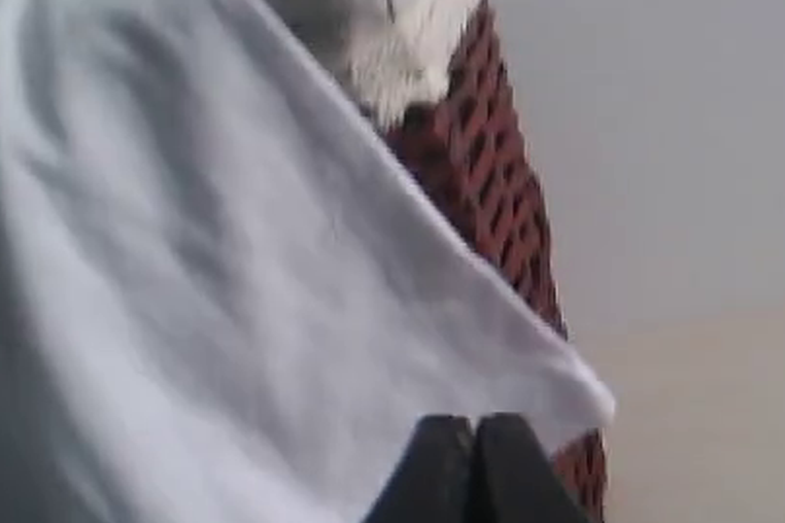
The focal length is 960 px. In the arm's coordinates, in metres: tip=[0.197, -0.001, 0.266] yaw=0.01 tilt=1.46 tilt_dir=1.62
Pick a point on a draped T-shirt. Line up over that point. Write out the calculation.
Draped T-shirt: at (144, 259)
Where the gripper would land: below the picture
Gap right in the picture ≈ -0.078 m
Gap up in the picture ≈ 0.101 m
Picture right, in the arm's axes = (cos(yaw), sin(yaw)) = (cos(0.01), sin(0.01)) = (1.000, 0.010)
Picture up, in the arm's axes = (-sin(yaw), cos(yaw)) = (-0.010, 1.000)
Move = gap right · picture right + gap up · picture up = -0.078 · (1.000, 0.010) + 0.101 · (-0.010, 1.000) = (-0.079, 0.100) m
Target = tip + move = (0.197, -0.001) + (-0.079, 0.100) = (0.118, 0.099) m
Distance to move = √((-0.079)² + 0.100²) = 0.127 m
Lined up before the move (within 0.02 m)? 0.127 ≥ 0.02, so no
